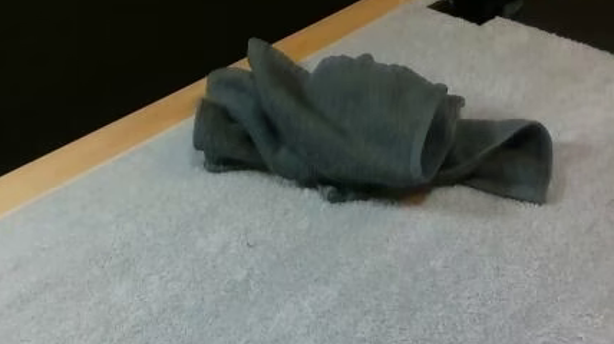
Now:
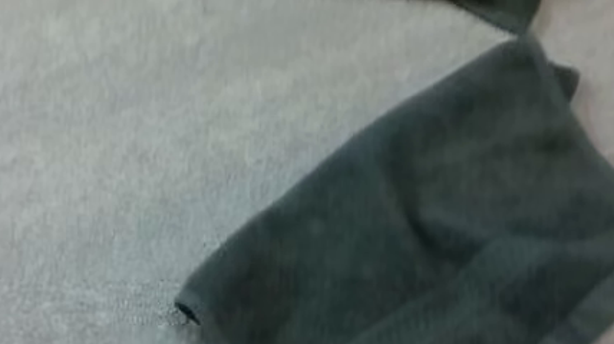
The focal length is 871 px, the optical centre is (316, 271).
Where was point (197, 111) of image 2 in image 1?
[256, 340]
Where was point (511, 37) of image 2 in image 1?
[533, 207]
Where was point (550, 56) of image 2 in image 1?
[573, 215]
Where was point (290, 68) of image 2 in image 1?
[334, 280]
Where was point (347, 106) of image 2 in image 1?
[393, 305]
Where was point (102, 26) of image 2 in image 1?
[161, 280]
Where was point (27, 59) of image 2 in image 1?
[100, 325]
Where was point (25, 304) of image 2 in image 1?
out of view
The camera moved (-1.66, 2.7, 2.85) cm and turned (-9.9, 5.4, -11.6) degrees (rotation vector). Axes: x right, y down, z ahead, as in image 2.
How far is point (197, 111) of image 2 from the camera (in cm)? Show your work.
Same point in image 1: (256, 340)
Lens distortion: small
With the camera's turn undone = (256, 340) rotated by (9.9, -5.4, 11.6) degrees = (175, 168)
Shift in y = 168 - 111 = 57 px
Pixels from centre = 168 - 271 = -103 px
Depth = (focal length · move down - pixels from centre · move ahead) / shift = (871 · 2.7 - (-103) · 2.85) / 57 = (2351.7 - (-293.55)) / 57 = 2645.25 / 57 = 46.4 cm
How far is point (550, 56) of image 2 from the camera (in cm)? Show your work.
Same point in image 1: (573, 215)
Lens distortion: small
With the camera's turn undone = (573, 215) rotated by (9.9, -5.4, 11.6) degrees = (512, 110)
Shift in y = 110 - 56 = 54 px
Pixels from centre = 110 - 271 = -161 px
Depth = (focal length · move down - pixels from centre · move ahead) / shift = (871 · 2.7 - (-161) · 2.85) / 54 = (2351.7 - (-458.85)) / 54 = 2810.55 / 54 = 52.0 cm
